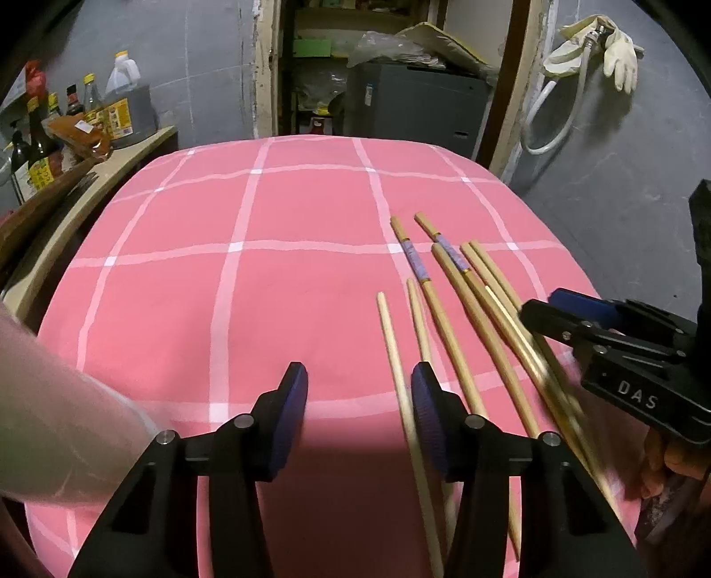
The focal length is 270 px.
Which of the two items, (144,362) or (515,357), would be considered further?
(515,357)

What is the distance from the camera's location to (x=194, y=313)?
0.130 m

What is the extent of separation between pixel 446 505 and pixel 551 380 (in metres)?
0.093

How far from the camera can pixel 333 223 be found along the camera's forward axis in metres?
0.189

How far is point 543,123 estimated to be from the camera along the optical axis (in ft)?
1.818

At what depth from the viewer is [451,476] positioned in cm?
6.3

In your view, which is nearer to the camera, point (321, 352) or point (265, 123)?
point (321, 352)

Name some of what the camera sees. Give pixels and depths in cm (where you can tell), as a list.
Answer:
- hose (584, 73)
- thinnest pale chopstick (391, 338): 13.8 cm
- pink checked tablecloth (248, 294): 14.2 cm
- grey cabinet (413, 106): 83.4 cm

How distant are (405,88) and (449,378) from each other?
1050mm

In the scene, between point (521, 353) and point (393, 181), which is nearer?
point (521, 353)

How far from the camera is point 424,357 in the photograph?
0.134 m

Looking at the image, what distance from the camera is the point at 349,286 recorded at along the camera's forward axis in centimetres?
15.7

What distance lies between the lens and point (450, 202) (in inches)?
8.95

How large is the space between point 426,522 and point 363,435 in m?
0.050

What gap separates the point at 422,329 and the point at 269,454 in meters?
0.102

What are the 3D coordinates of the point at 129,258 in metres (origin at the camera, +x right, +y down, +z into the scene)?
(-0.164, -0.030, 0.144)

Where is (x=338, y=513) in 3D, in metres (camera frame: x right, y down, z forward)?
(-0.007, 0.086, 0.086)

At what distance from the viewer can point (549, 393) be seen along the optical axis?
12.1 centimetres
